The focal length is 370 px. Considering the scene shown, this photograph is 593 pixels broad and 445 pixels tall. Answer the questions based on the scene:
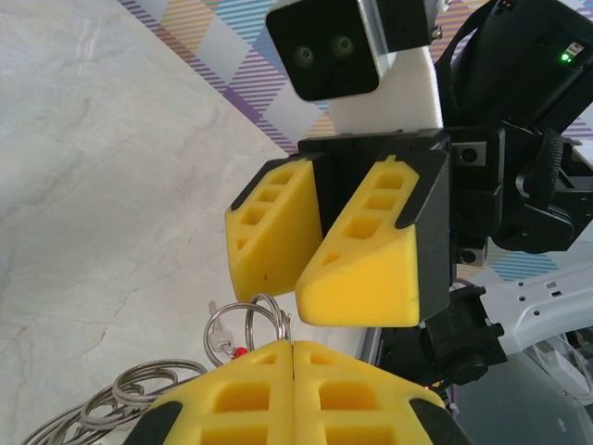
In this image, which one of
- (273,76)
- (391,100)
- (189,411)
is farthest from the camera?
(273,76)

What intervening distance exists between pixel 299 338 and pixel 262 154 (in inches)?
12.48

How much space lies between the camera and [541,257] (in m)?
0.662

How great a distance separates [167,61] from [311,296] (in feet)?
2.023

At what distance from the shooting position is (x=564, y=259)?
65.0 centimetres

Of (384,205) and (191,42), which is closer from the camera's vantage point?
(384,205)

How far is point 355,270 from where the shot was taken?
10.3 cm

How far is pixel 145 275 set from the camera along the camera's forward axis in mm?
349

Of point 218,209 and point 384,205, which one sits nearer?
point 384,205

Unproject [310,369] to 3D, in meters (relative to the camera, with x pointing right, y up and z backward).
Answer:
(0.004, -0.030, -0.074)

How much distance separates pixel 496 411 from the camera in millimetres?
557

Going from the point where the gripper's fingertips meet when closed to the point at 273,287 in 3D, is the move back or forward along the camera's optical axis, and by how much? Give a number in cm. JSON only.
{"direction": "forward", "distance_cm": 4.5}

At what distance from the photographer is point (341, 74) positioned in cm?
14.6

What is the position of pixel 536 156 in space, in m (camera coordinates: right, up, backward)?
(0.120, 0.033, -0.176)

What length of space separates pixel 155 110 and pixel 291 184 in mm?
434

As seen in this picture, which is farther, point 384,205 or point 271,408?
point 384,205

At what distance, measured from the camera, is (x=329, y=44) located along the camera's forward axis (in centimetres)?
13.9

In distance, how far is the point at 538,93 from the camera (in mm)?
173

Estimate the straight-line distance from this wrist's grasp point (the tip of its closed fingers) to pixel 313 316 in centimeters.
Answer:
1.7

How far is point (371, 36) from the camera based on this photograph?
0.131 metres

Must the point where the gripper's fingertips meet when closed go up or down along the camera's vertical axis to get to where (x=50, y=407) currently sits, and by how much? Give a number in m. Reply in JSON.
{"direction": "down", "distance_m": 0.091}

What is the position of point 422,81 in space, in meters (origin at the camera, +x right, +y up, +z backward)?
(0.052, 0.056, -0.143)

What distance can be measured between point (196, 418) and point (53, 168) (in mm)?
384

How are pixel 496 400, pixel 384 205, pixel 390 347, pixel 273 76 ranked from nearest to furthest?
pixel 384 205
pixel 390 347
pixel 496 400
pixel 273 76

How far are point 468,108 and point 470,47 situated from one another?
31mm

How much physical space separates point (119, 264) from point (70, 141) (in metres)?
0.158

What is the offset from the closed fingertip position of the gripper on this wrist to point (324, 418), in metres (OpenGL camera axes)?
(0.005, 0.004, 0.034)
